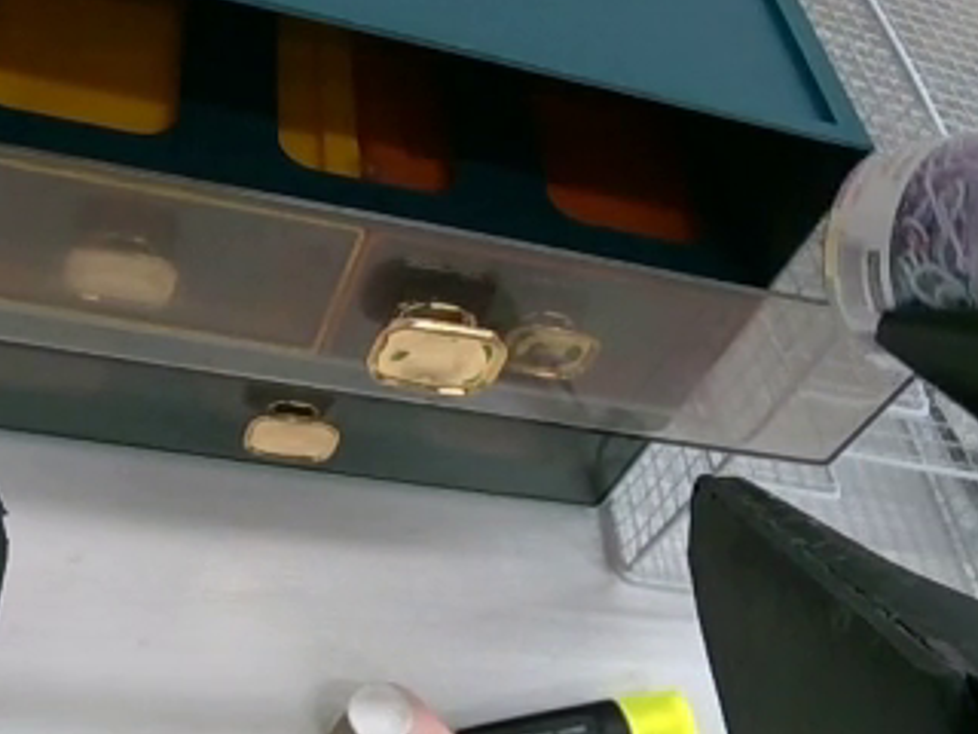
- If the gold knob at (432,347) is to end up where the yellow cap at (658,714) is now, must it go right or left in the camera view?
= right
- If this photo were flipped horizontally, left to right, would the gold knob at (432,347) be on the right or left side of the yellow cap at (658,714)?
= right
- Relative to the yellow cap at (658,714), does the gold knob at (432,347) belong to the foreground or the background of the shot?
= the foreground
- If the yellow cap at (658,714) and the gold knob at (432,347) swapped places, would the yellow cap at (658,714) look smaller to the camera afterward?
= no
